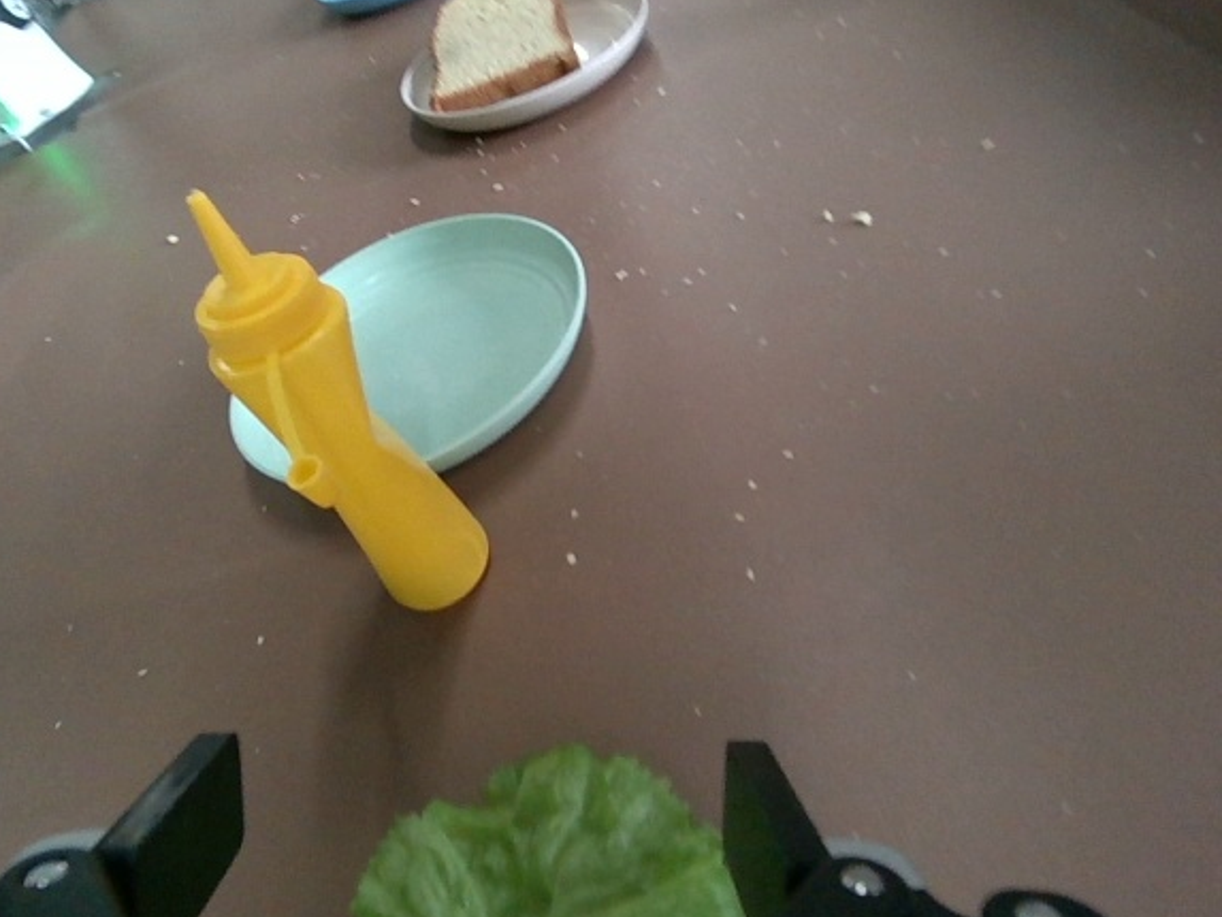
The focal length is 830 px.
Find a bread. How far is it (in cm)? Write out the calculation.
Position in the image: (500, 37)
Edge pixels: (433, 59), (563, 19)
Size in pixels = sqrt((563 - 433)**2 + (59 - 19)**2) = 136 px
Real size ~ 10.6 cm
Depth = focal length * real size / size in pixels = 830 * 10.6 / 136 = 64.7 cm
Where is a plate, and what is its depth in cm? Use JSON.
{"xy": [608, 9], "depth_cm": 64.3}
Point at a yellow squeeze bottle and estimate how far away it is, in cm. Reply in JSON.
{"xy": [276, 325], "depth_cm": 23.3}
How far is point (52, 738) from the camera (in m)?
0.358
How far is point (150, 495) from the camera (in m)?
0.451
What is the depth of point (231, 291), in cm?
23.6
